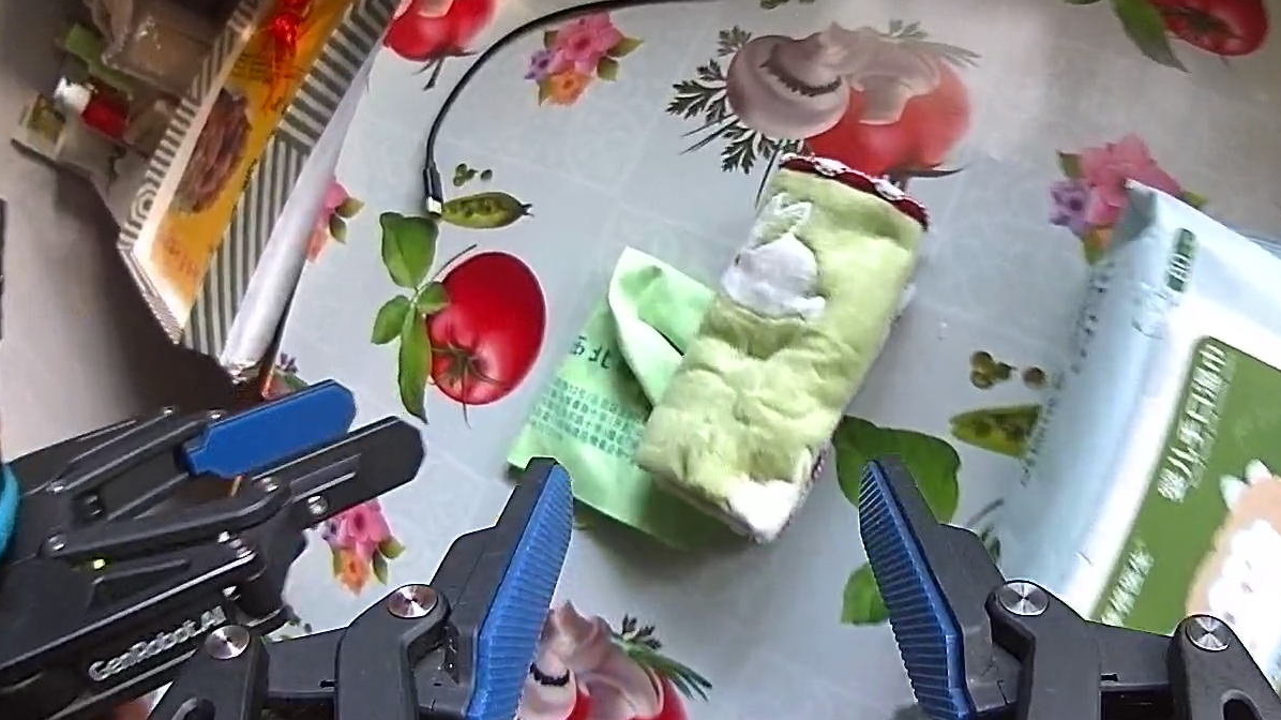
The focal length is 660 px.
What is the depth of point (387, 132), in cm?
31.6
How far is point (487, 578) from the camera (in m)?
0.083
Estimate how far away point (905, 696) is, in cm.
18.1
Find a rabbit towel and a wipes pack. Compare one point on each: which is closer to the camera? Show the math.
Rabbit towel: pixel (798, 319), depth ≈ 18.8 cm
Wipes pack: pixel (1191, 474), depth ≈ 11.8 cm
Compare the depths: 11.8 < 18.8
Closer: wipes pack
